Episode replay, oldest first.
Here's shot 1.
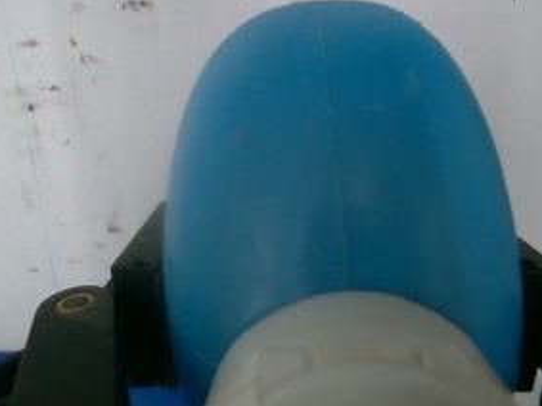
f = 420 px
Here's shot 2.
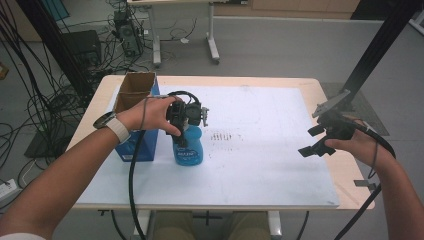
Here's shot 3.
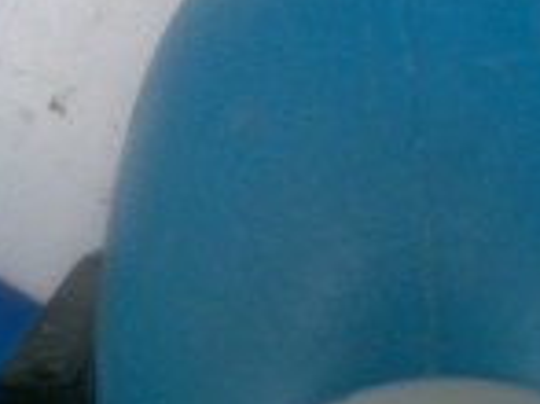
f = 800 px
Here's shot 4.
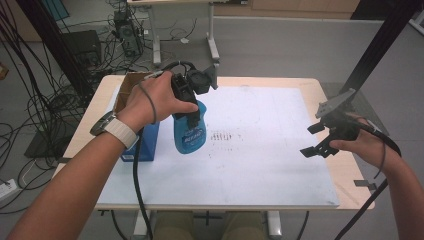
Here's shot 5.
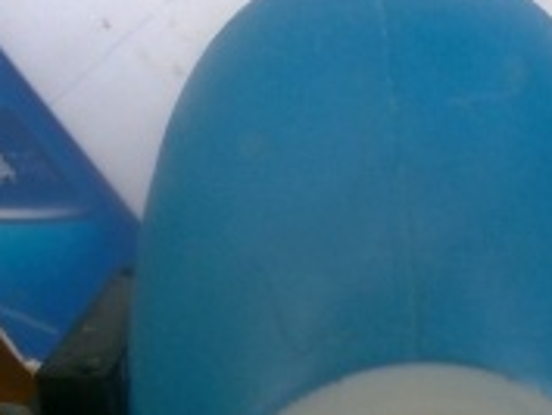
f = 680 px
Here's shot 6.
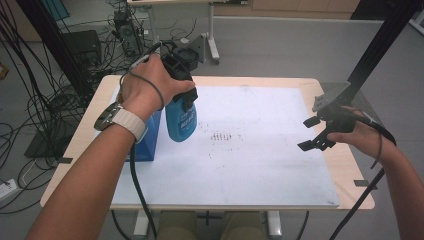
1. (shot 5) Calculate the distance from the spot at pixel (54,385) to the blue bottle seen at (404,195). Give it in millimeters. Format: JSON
{"answer_mm": 44}
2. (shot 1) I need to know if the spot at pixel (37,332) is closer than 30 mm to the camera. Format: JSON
{"answer": false}
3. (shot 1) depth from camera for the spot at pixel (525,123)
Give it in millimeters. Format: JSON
{"answer_mm": 202}
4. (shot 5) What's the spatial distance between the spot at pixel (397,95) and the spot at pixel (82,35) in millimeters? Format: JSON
{"answer_mm": 325}
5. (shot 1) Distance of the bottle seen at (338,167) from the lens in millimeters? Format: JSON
{"answer_mm": 69}
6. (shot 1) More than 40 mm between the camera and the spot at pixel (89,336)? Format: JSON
{"answer": true}
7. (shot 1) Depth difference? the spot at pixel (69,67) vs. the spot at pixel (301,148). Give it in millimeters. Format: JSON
{"answer_mm": 138}
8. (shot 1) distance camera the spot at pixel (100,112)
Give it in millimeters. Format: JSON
{"answer_mm": 214}
